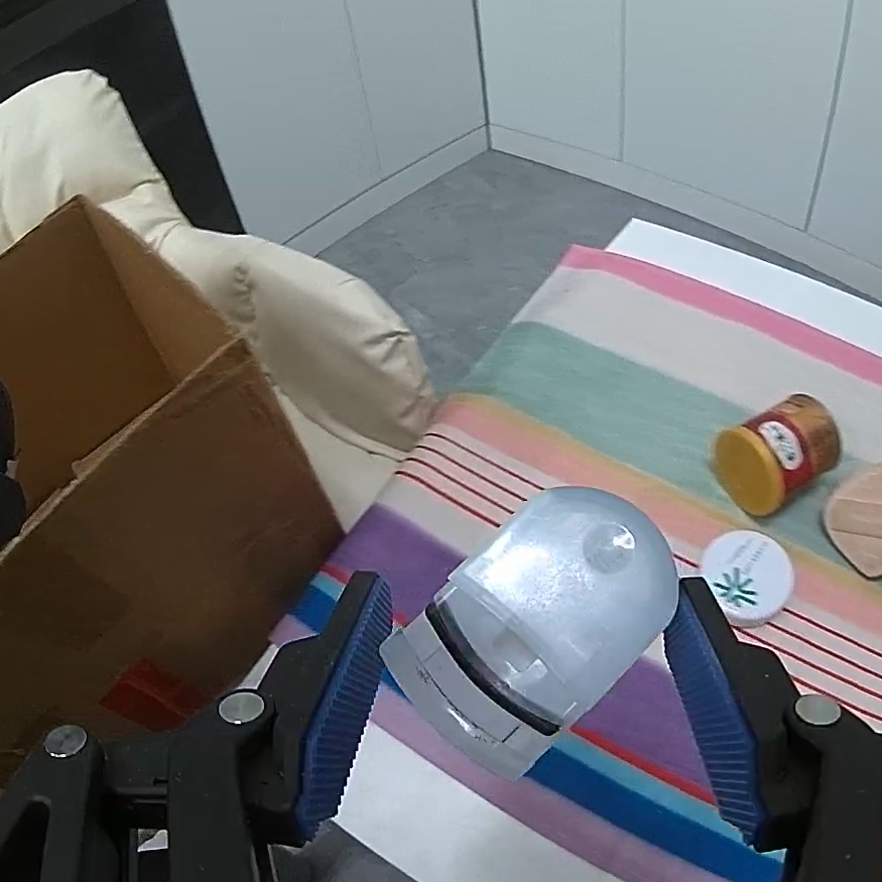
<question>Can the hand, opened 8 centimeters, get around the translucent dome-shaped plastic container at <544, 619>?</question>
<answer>Yes</answer>
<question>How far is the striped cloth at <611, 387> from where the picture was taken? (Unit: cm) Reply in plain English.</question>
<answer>From where the picture was taken, the striped cloth at <611, 387> is about 43.9 centimeters away.</answer>
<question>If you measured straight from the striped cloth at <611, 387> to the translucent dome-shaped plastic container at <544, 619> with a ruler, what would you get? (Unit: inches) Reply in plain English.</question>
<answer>Between the striped cloth at <611, 387> and the translucent dome-shaped plastic container at <544, 619>, the distance is 13.6 inches.</answer>
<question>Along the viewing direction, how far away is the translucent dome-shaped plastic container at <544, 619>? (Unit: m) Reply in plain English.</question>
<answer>The z-distance from the camera to the translucent dome-shaped plastic container at <544, 619> is 0.106 meters.</answer>
